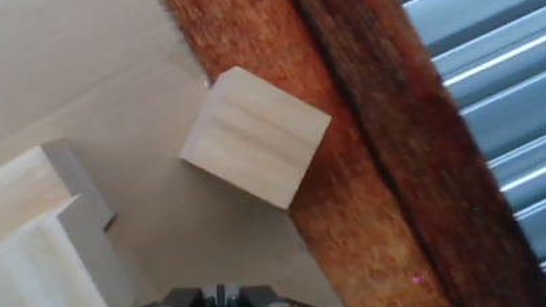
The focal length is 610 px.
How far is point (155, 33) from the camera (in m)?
0.381
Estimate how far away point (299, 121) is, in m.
0.334
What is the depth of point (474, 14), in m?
0.400
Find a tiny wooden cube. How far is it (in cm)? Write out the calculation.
Location: (257, 133)
Edges: (232, 183), (279, 90)
Apparent size = sqrt((279 - 232)^2 + (183 - 90)^2) = 104 px
Real size ≈ 5.6 cm
Depth = focal length * real size / apparent size = 610 * 5.6 / 104 = 32.8 cm
